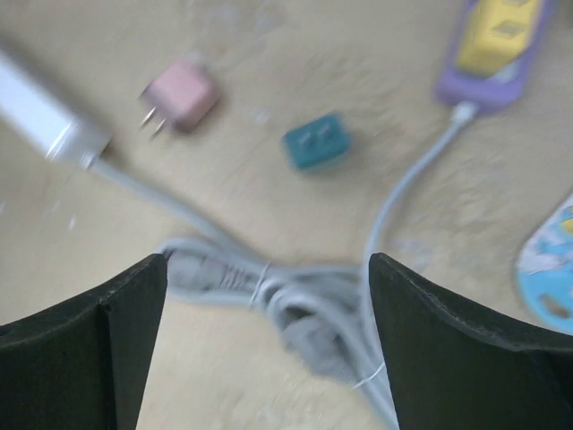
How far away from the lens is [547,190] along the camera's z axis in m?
0.283

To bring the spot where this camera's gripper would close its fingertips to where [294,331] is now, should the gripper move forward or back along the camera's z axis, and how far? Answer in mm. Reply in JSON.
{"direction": "forward", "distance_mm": 116}

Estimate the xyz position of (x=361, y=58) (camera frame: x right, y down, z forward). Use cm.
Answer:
(5.7, -12.0, 30.1)

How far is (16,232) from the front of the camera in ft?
1.085

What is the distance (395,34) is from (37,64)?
30.4cm

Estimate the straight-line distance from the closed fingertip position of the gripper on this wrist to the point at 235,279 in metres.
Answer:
0.164

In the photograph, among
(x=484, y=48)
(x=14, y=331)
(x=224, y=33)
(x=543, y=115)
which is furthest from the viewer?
(x=224, y=33)

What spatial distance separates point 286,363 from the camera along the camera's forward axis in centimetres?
30.0

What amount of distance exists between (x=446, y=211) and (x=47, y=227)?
0.327 m

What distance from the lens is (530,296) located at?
10.90 inches

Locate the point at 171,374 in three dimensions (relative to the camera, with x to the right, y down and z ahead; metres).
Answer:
(-0.094, 0.130, 0.311)

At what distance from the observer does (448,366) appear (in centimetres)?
8.3

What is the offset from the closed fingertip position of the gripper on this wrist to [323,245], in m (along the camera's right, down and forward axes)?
(0.035, 0.006, 0.151)

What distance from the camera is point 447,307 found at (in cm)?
9.2

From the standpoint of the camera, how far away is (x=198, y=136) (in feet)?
1.031

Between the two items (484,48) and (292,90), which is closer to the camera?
(484,48)

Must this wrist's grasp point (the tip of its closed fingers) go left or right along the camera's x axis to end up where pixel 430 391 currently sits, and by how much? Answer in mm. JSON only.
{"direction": "right", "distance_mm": 42}

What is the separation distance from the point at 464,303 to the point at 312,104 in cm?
23.5

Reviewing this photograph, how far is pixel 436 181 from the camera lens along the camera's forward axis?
29.2 cm

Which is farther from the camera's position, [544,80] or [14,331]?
[544,80]

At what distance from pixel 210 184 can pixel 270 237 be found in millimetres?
65

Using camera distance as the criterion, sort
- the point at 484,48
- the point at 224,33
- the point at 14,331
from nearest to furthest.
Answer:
1. the point at 14,331
2. the point at 484,48
3. the point at 224,33

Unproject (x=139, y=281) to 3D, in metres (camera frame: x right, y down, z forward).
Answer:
(-0.045, 0.020, 0.116)

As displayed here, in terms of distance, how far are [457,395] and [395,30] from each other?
0.939 ft

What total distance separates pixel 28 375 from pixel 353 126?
272mm

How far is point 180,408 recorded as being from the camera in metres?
0.309

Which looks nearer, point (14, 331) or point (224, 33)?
point (14, 331)
